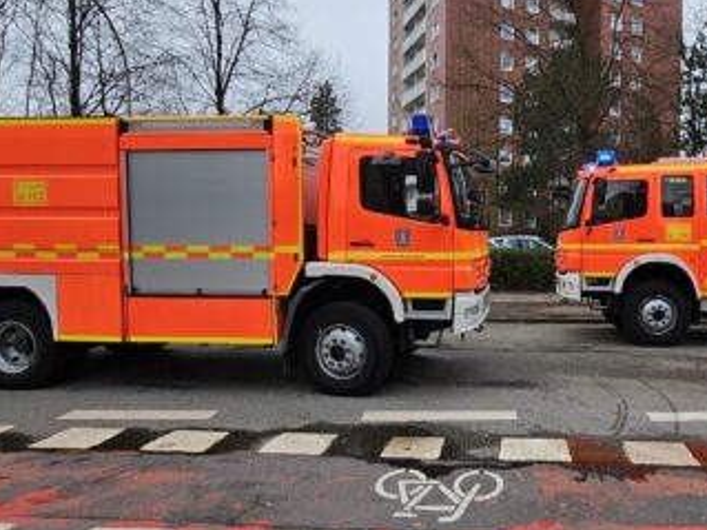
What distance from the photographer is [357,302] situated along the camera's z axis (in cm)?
759

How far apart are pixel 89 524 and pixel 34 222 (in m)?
4.48

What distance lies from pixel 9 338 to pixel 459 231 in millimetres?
5085

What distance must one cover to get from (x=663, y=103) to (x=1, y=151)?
2385 cm

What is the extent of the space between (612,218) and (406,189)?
4.46 meters

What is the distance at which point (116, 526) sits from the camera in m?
4.43

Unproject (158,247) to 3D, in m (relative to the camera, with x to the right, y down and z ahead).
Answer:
(-1.97, -0.19, 7.85)

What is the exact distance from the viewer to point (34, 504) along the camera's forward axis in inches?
193

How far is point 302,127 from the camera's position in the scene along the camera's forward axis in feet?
25.0

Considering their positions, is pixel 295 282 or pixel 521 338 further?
pixel 521 338

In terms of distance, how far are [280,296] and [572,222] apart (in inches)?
211

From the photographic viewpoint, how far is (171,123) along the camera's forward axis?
7804mm

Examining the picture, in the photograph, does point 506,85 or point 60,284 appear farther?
point 506,85

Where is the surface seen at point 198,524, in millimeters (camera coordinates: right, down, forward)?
(-879, 1520, 4400)

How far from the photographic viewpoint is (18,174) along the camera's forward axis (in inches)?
319

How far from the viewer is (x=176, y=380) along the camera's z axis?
344 inches

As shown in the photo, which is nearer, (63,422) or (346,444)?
(346,444)

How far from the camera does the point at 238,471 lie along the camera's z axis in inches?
211

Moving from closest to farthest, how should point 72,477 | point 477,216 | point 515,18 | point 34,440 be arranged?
1. point 72,477
2. point 34,440
3. point 477,216
4. point 515,18

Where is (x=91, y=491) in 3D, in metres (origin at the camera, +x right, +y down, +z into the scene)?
(-1.69, 1.50, 5.10)

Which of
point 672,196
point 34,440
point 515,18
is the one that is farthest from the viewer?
point 515,18

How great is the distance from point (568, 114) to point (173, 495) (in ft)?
65.2

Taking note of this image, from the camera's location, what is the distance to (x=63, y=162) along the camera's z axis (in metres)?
7.97
